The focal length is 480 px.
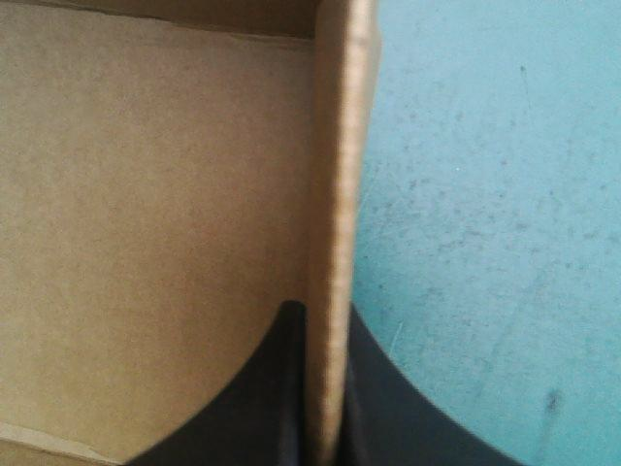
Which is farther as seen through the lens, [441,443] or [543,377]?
[543,377]

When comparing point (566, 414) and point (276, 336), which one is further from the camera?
point (566, 414)

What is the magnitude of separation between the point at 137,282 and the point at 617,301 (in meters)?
0.202

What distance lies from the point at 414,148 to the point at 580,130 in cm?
7.4

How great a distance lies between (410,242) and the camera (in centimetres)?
21.7

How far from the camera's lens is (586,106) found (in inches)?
8.58

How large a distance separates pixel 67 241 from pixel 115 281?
0.90 inches

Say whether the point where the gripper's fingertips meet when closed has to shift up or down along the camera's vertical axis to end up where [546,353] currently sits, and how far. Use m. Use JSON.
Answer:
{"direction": "down", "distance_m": 0.031}

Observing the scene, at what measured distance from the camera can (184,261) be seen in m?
0.175

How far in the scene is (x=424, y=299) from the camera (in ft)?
0.707

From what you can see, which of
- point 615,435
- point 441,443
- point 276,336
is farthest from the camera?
point 615,435

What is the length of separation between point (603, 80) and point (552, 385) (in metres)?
0.138

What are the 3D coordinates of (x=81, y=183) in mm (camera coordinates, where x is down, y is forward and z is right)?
(-10, 176, -83)

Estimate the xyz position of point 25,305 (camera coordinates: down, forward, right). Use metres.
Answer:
(0.035, 0.181, -0.106)

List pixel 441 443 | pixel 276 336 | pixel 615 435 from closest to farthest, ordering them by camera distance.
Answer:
1. pixel 441 443
2. pixel 276 336
3. pixel 615 435

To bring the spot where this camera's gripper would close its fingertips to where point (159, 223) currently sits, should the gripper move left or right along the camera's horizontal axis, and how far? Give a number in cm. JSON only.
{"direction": "left", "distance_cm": 5.6}

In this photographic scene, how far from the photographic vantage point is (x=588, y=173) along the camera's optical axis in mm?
216

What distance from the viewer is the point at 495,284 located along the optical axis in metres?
0.215

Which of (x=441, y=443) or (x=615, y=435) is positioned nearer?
(x=441, y=443)

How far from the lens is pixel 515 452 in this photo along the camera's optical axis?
8.30 inches

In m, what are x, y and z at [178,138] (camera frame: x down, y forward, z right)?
(-0.026, 0.173, -0.047)

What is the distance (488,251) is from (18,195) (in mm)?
192

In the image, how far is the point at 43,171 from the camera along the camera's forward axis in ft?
0.578

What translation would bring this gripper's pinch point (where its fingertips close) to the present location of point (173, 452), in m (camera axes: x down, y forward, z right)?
(-0.001, -0.061, -0.019)

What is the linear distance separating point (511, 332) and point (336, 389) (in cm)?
15.9

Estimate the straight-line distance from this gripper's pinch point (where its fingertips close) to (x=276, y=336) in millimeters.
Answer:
26

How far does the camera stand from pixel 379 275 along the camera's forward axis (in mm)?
217
